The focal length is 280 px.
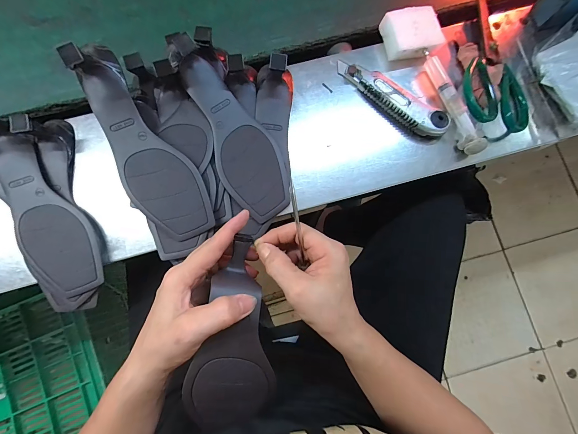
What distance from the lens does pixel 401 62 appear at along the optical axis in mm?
390

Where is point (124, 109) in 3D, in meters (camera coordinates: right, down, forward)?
(-0.185, -0.121, 0.316)

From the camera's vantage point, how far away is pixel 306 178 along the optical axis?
0.360 m

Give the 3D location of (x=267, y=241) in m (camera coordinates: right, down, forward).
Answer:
(-0.021, 0.024, 0.275)

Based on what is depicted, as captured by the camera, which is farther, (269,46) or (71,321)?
(71,321)

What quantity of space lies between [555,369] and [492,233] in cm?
56.7

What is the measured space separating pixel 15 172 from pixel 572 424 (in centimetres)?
178.4

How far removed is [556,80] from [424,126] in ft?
0.649

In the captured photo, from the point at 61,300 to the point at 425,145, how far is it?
19.23 inches

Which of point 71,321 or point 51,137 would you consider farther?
point 71,321

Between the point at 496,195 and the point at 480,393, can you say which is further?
the point at 496,195

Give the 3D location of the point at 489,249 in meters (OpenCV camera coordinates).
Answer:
(0.853, 0.139, 1.197)

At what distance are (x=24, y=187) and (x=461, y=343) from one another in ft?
4.640

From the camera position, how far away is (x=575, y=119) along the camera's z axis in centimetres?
37.0

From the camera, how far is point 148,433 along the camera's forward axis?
0.850 feet

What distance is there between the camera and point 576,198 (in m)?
1.207

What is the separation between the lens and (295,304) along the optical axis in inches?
9.71

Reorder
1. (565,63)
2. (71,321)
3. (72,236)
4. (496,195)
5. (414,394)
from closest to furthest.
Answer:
1. (414,394)
2. (72,236)
3. (565,63)
4. (71,321)
5. (496,195)

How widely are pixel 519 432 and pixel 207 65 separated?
1.643 m

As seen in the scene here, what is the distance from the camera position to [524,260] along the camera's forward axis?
119.5 cm

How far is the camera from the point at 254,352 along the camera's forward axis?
24.4 centimetres

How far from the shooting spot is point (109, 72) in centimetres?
30.7

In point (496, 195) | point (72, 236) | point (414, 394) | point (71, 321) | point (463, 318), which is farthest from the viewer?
point (496, 195)
